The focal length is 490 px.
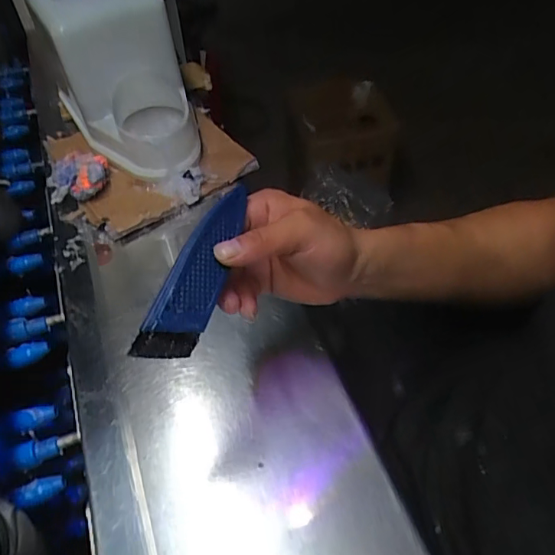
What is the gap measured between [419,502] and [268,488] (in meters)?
0.128

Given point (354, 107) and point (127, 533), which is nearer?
point (127, 533)

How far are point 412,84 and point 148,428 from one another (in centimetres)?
137.2

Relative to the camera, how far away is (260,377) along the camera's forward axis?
1.457ft

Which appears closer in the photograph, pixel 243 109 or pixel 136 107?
pixel 136 107

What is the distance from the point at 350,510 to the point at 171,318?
20.4 centimetres

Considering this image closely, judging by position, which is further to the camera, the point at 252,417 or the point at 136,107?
the point at 136,107

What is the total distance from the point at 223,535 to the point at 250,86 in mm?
1409

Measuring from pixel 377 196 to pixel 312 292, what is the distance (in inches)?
44.58

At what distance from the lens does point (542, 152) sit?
1.496 m

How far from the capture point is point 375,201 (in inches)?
57.13

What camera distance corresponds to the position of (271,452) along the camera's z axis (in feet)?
1.307

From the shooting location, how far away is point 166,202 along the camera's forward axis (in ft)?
1.866

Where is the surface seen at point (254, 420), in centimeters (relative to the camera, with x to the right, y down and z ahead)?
(-2.0, 12.1, 41.8)

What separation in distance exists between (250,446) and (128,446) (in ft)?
0.331

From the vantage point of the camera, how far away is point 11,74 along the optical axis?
0.849m

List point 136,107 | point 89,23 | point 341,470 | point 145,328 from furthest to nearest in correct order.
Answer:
point 136,107, point 89,23, point 341,470, point 145,328

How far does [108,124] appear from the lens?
1.957ft

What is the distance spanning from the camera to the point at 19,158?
0.722 meters

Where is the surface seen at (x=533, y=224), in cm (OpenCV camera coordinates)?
(21.3, -4.4, 41.2)

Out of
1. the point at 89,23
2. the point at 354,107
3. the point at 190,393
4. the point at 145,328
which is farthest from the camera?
the point at 354,107

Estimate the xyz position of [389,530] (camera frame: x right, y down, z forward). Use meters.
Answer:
(0.082, 0.185, 0.361)

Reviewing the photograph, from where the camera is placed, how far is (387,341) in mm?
508
